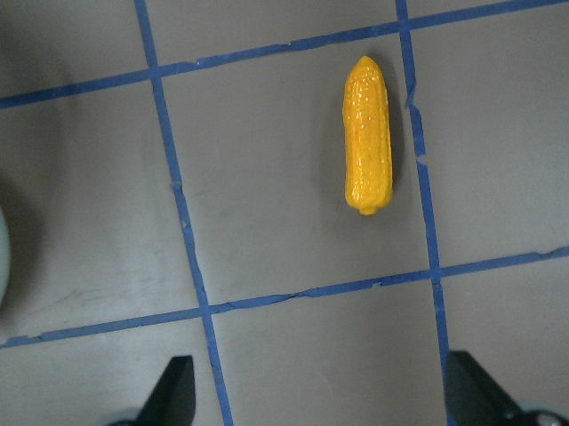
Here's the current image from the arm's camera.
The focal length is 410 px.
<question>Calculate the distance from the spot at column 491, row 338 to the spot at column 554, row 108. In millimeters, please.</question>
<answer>236 millimeters</answer>
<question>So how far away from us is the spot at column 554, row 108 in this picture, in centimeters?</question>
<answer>38.7 centimeters</answer>
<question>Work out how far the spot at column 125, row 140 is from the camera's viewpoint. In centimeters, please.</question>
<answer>39.6 centimeters</answer>
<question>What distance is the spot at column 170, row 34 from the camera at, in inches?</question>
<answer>14.9 inches</answer>
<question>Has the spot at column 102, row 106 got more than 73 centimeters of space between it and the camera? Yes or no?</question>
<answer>No</answer>
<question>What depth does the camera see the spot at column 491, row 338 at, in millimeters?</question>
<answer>425 millimeters</answer>
